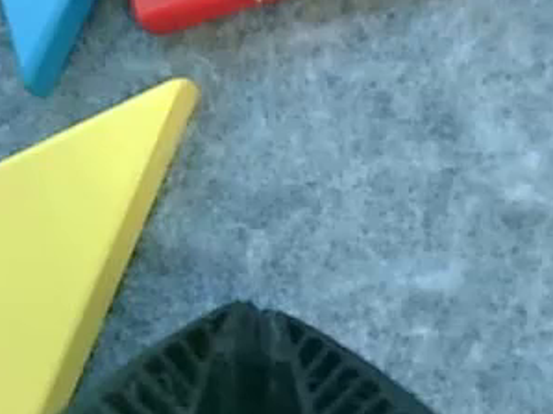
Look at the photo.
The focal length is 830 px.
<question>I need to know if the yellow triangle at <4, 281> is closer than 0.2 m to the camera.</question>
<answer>Yes</answer>
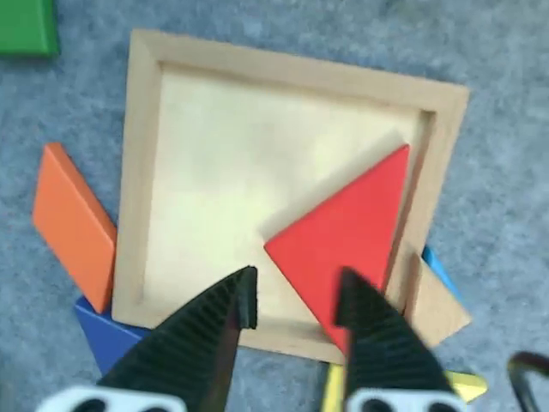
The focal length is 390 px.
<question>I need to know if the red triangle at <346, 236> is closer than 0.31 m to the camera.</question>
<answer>Yes</answer>
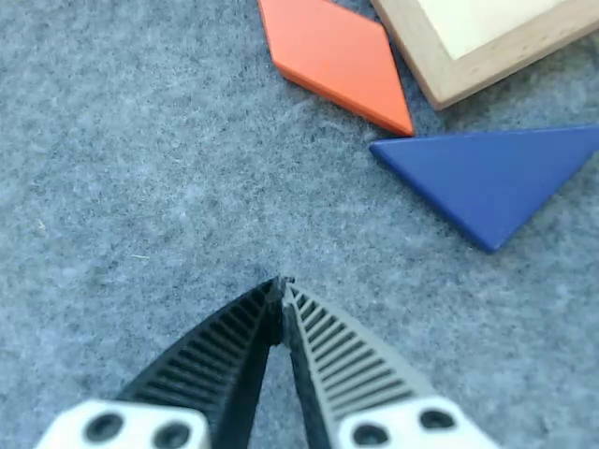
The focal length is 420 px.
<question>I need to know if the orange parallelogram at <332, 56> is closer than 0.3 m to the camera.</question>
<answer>Yes</answer>
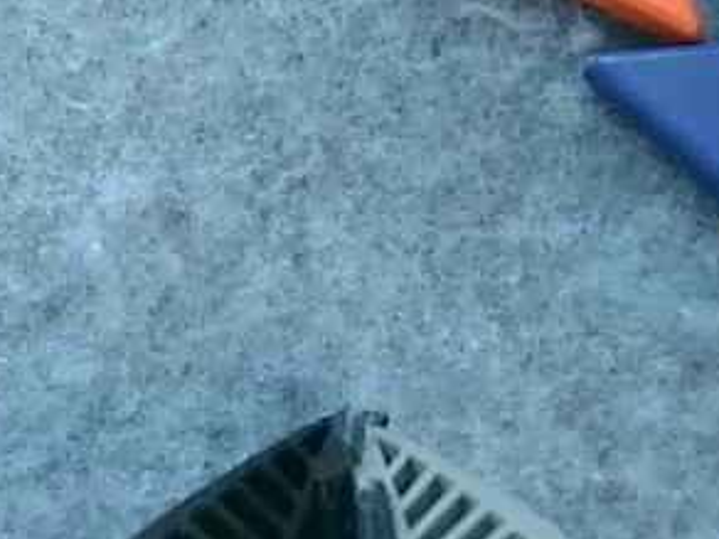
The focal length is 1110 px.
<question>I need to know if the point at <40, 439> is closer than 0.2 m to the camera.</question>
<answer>Yes</answer>
